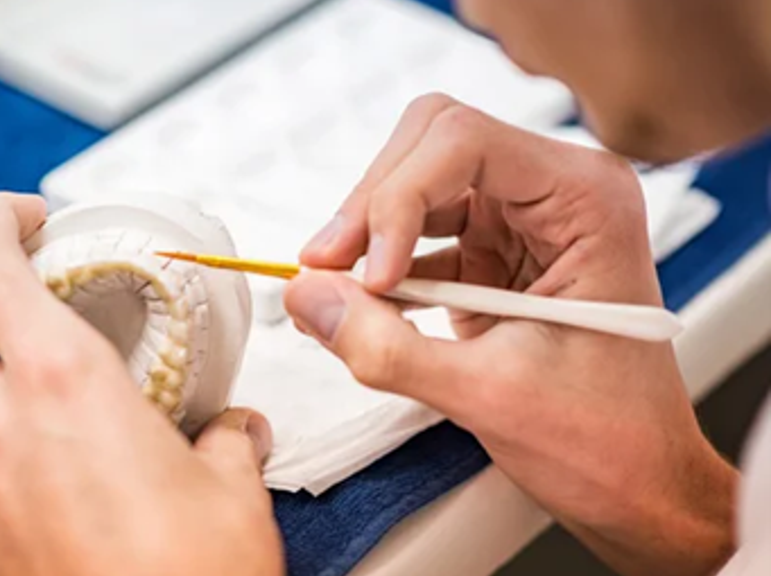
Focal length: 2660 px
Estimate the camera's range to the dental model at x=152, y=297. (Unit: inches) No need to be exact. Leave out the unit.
30
